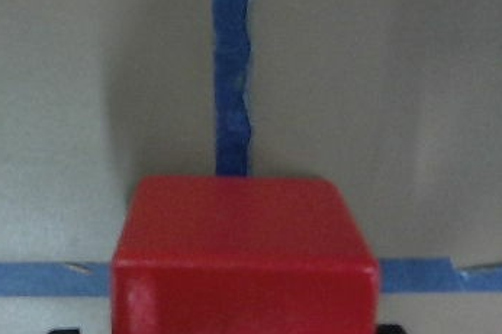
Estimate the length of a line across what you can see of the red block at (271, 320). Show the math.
True span ~ 4.8 cm
Edges: (113, 320), (373, 320)
Span in pixels = 373 - 113 = 260 px
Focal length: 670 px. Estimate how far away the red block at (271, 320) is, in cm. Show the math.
Distance = focal length * true span / span in pixels = 670 * 4.8 / 260 = 12.4 cm
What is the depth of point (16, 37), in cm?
16.4
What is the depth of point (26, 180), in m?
0.173
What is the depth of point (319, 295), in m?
0.122
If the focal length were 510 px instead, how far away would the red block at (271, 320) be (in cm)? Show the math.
Distance = focal length * true span / span in pixels = 510 * 4.8 / 260 = 9.4 cm
